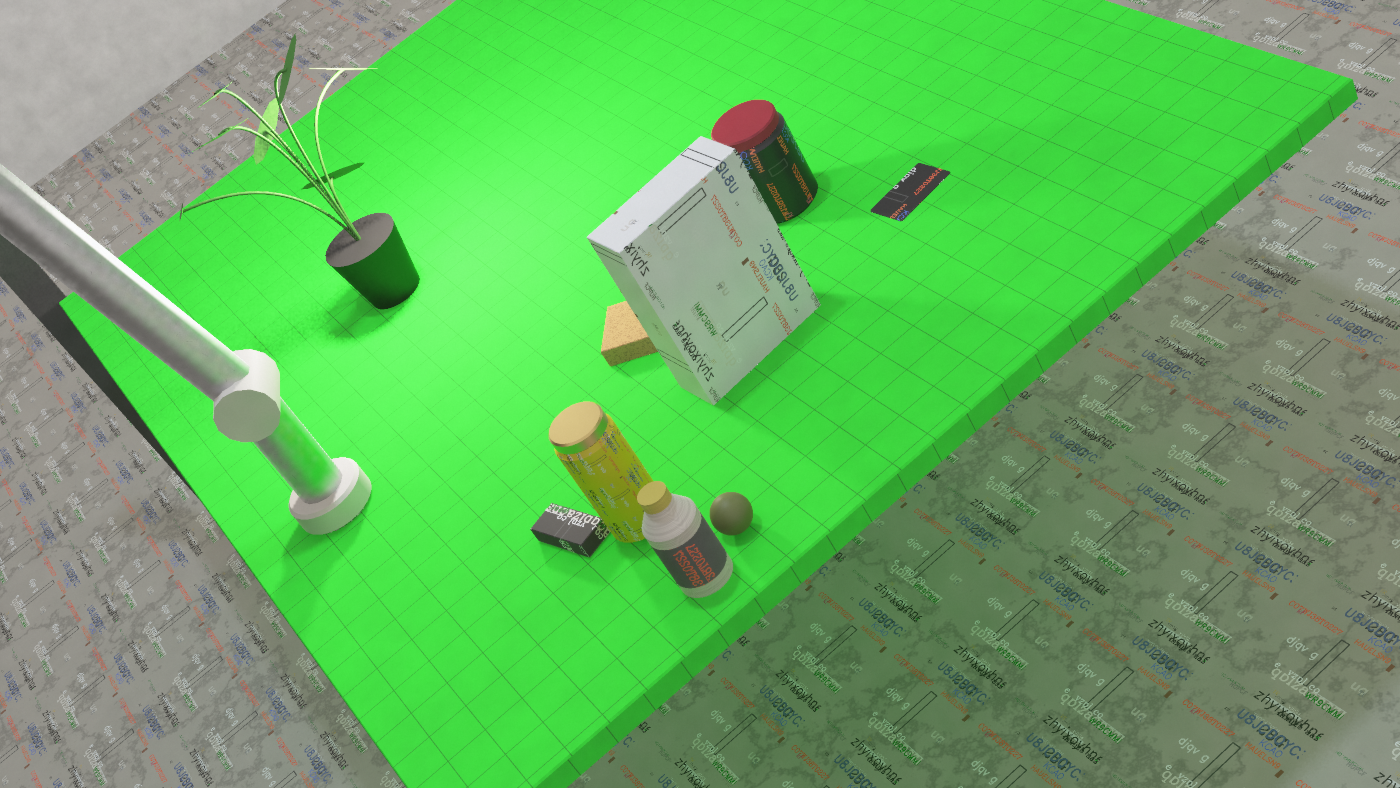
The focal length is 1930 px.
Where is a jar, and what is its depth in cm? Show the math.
Pixel: (602, 466)
Opposite edges: (581, 489), (634, 454)
Size in pixels = √((634 − 581)² + (489 − 454)²) = 64 px
Physical size ≈ 6.3 cm
Depth = focal length × physical size / size in pixels = 1930 × 6.3 / 64 = 190.0 cm
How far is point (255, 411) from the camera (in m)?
2.08
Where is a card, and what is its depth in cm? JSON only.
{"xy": [910, 191], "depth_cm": 216.6}
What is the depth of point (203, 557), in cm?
341.5
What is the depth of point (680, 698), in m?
2.66
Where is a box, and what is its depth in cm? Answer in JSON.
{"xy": [570, 529], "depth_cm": 197.7}
